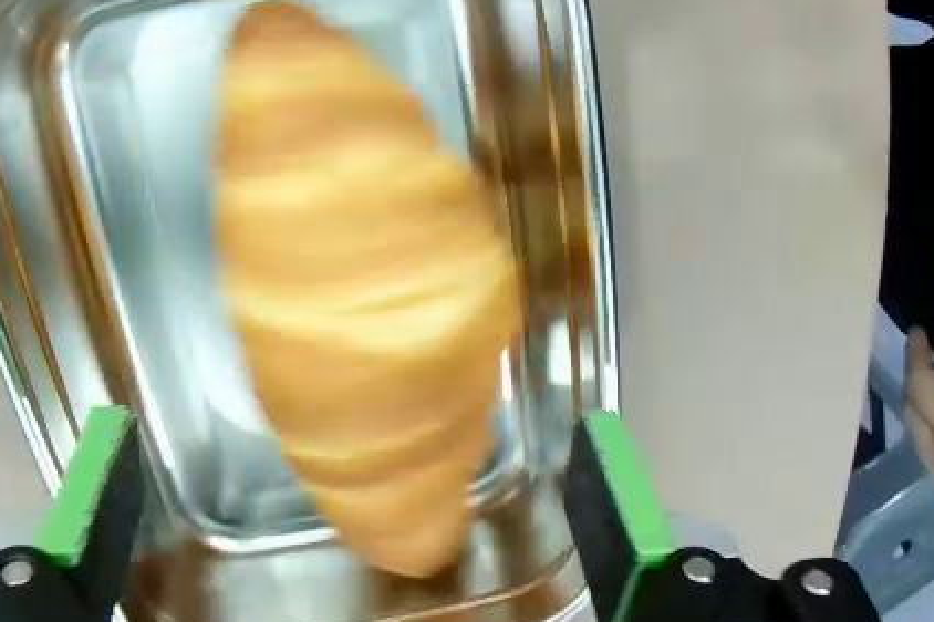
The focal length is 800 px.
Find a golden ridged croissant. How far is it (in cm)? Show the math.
Location: (364, 255)
Edge pixels: (236, 322), (502, 240)
Span in the image = √((502 - 236)² + (322 - 240)²) = 278 px
Real span ≈ 6.2 cm
Depth = focal length · real span / span in the image = 800 · 6.2 / 278 = 17.8 cm
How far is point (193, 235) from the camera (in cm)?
20.8
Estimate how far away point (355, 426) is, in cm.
17.1
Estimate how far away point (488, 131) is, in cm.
20.1
